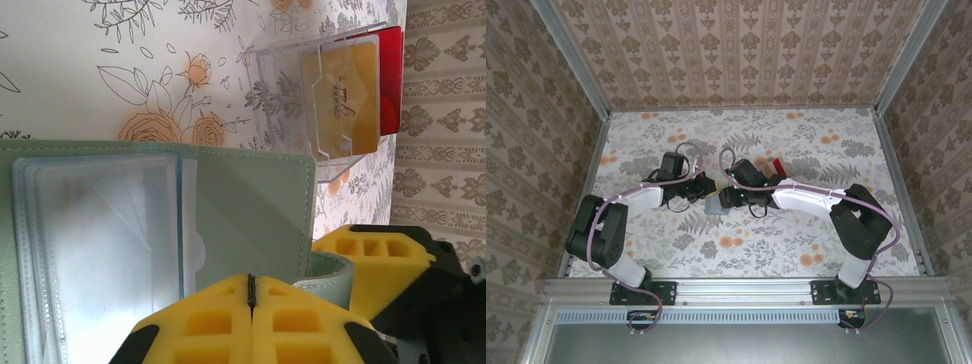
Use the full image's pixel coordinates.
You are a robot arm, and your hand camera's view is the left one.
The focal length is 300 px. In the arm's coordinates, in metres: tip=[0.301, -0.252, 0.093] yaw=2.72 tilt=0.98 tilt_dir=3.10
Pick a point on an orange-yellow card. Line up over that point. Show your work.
Orange-yellow card: pixel (342, 91)
Going straight down, the gripper lands at: (121, 245)
Gap right in the picture ≈ 0.159 m
Gap up in the picture ≈ 0.083 m
Picture right, in the arm's axes = (cos(yaw), sin(yaw)) = (cos(2.72), sin(2.72)) = (-0.912, 0.409)
Picture up, in the arm's axes = (-sin(yaw), cos(yaw)) = (-0.409, -0.912)
Move = gap right * picture right + gap up * picture up = 0.159 * (-0.912, 0.409) + 0.083 * (-0.409, -0.912) = (-0.179, -0.011) m
Goal = tip + move = (0.301, -0.252) + (-0.179, -0.011) = (0.122, -0.263) m
Length of the move = sqrt((-0.179)^2 + (-0.011)^2) = 0.179 m
Lined up before the move (within 0.02 m)? 0.179 >= 0.02, so no
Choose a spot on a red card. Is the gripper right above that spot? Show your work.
Red card: pixel (392, 76)
Going straight down, the gripper lands at: (121, 245)
Gap right in the picture ≈ 0.195 m
Gap up in the picture ≈ 0.096 m
Picture right, in the arm's axes = (cos(yaw), sin(yaw)) = (cos(2.72), sin(2.72)) = (-0.912, 0.409)
Picture up, in the arm's axes = (-sin(yaw), cos(yaw)) = (-0.409, -0.912)
Move = gap right * picture right + gap up * picture up = 0.195 * (-0.912, 0.409) + 0.096 * (-0.409, -0.912) = (-0.217, -0.008) m
Goal = tip + move = (0.301, -0.252) + (-0.217, -0.008) = (0.084, -0.260) m
Length of the move = sqrt((-0.217)^2 + (-0.008)^2) = 0.217 m
Lined up (within 0.02 m)? 0.217 >= 0.02, so no
